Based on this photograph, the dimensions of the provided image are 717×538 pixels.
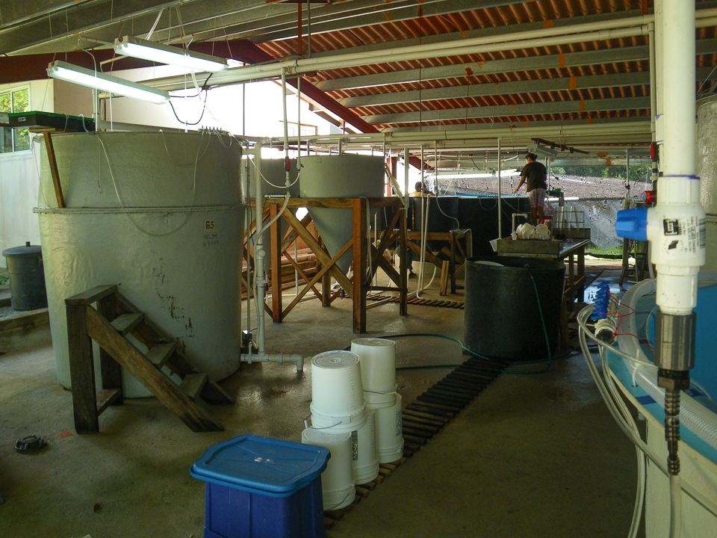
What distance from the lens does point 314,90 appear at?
10.2m

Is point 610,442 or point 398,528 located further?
point 610,442

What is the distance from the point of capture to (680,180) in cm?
138

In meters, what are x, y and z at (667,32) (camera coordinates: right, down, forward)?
(0.79, -0.60, 1.40)

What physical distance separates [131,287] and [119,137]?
1094 mm

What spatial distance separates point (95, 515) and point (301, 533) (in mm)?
1125

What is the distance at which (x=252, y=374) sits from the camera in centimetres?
486

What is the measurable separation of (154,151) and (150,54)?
683mm

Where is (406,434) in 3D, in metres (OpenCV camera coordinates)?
(0.32, 1.09, 3.62)

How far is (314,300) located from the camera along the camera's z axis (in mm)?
8352

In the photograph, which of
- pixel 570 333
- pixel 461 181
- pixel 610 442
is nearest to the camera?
pixel 610 442

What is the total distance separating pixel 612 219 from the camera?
13008 millimetres

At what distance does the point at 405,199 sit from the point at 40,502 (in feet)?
17.2

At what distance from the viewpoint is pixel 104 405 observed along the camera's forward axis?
12.4ft

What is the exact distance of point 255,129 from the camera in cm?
1264

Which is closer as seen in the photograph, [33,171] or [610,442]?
[610,442]

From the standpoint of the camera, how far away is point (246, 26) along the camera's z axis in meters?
7.16

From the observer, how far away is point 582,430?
370 centimetres

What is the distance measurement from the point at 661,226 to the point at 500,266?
3.62 m

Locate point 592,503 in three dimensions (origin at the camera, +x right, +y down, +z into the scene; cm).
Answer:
(120, 120, 281)

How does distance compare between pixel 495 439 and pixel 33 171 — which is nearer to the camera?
pixel 495 439

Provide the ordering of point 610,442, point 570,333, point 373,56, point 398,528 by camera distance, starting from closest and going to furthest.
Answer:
point 398,528
point 610,442
point 373,56
point 570,333

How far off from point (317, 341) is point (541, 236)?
109 inches
